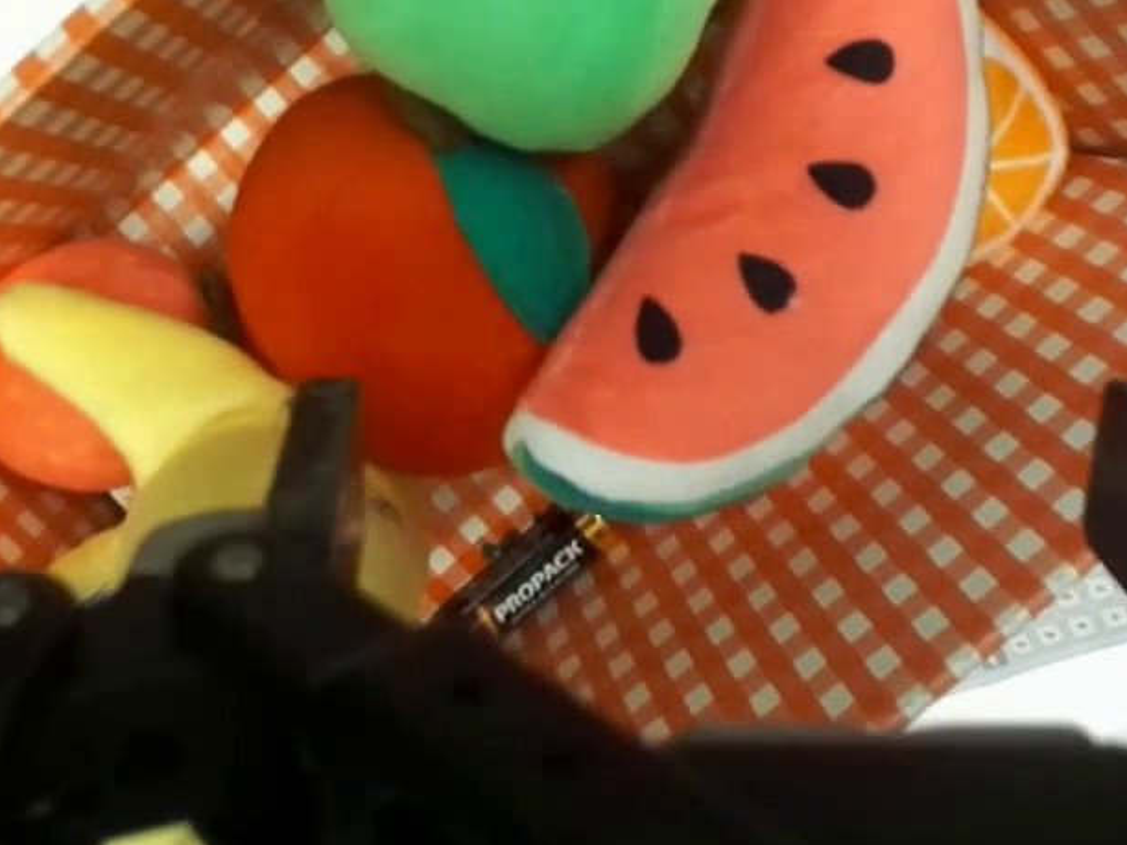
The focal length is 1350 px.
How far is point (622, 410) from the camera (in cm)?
21.3
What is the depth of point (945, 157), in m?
0.23
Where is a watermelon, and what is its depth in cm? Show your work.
Pixel: (777, 174)
Opposite edges: (691, 145), (960, 275)
Span in the image = √((960 − 691)² + (275 − 145)²) = 299 px
Physical span ≈ 5.0 cm
Depth = focal length × physical span / span in the image = 1350 × 5.0 / 299 = 22.6 cm
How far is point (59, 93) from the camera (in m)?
0.22
